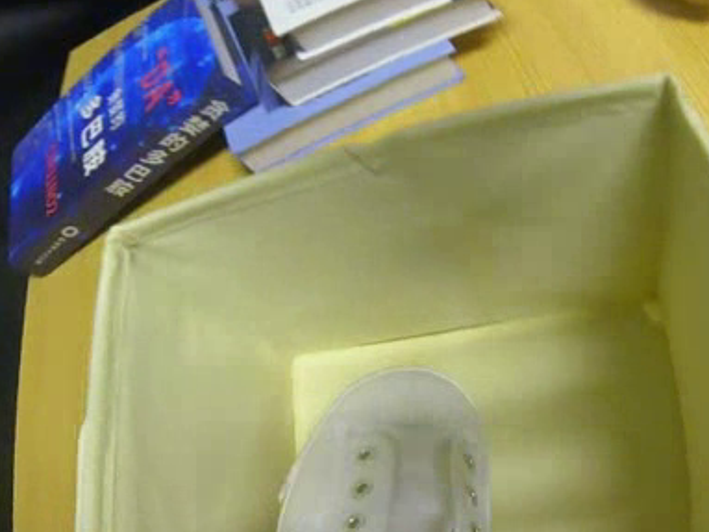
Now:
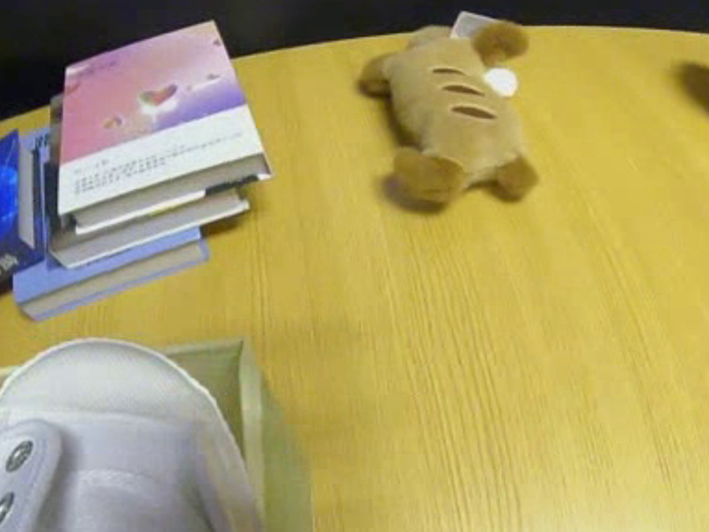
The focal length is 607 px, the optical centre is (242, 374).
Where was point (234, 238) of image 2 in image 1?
[487, 55]
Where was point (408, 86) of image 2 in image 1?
out of view
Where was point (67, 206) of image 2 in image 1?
[283, 28]
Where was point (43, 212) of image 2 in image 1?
[245, 55]
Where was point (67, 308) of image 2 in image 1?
[301, 154]
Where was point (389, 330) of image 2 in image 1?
out of view
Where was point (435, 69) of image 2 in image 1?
out of view
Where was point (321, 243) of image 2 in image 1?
[595, 55]
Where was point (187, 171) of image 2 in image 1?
out of view
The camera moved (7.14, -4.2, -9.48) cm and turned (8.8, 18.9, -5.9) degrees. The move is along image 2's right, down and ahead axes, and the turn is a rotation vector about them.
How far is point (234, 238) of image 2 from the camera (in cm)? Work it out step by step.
In image 1: (487, 55)
Lens distortion: too large to triangulate
Depth by eye: about 49.3 cm
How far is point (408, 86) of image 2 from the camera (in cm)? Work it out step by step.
In image 1: out of view, so can't triangulate
Depth by eye: about 45.2 cm
